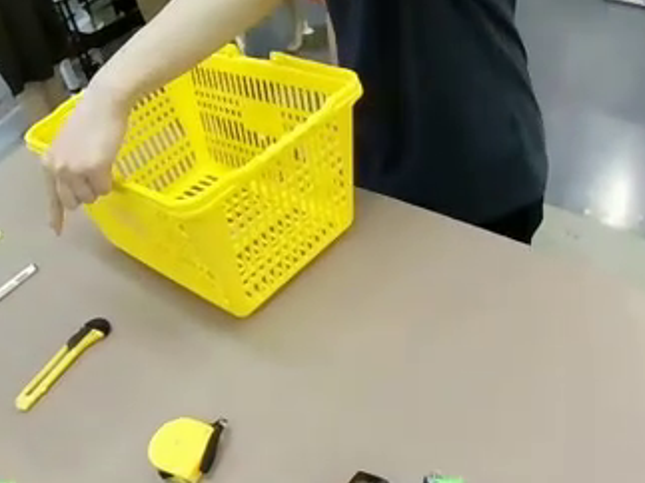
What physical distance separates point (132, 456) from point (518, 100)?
2.140 feet

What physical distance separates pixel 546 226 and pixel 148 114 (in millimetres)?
1557

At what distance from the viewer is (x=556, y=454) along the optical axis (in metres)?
0.58

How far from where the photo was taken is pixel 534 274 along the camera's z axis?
2.425ft

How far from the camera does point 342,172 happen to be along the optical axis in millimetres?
779

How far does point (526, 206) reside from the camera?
1.03m

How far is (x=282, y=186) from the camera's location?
707mm

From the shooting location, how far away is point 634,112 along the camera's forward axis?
100.90 inches

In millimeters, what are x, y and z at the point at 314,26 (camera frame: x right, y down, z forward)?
(-21, -1082, 3557)

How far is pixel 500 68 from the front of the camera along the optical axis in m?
0.90

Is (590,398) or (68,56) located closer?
(590,398)

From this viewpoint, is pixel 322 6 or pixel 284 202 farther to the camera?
pixel 322 6

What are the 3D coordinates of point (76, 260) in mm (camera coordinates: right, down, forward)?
(-327, 25, 929)

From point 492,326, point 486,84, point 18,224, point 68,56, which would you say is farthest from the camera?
point 68,56

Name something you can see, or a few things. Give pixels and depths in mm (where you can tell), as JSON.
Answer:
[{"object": "bright yellow basket", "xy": [222, 170]}, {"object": "round yellow tape measure", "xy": [180, 450], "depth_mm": 628}, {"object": "yellow-and-black box cutter", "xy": [62, 364], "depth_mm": 766}]

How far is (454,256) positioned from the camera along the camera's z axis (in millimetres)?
783

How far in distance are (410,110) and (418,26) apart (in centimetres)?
11.8

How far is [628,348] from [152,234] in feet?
1.62
